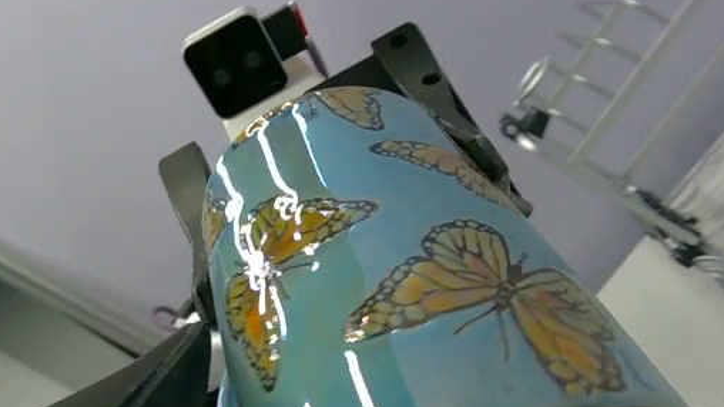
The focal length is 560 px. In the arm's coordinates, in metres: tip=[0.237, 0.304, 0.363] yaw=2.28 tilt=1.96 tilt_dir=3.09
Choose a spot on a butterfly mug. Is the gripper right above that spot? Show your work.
Butterfly mug: pixel (419, 329)
Spot straight below the gripper: (311, 319)
Gap right in the image ≈ 0.016 m
Gap up in the image ≈ -0.058 m
Image right, in the arm's axes = (cos(yaw), sin(yaw)) = (cos(2.28), sin(2.28)) = (-0.651, 0.759)
Image up, in the arm's axes = (-sin(yaw), cos(yaw)) = (-0.759, -0.651)
Move = gap right × image right + gap up × image up = 0.016 × (-0.651, 0.759) + (-0.058) × (-0.759, -0.651) = (0.034, 0.050) m
New position = tip + move = (0.237, 0.304) + (0.034, 0.050) = (0.271, 0.354) m
Distance to move = √(0.034² + 0.050²) = 0.060 m
Lined up (within 0.02 m)? 0.060 ≥ 0.02, so no
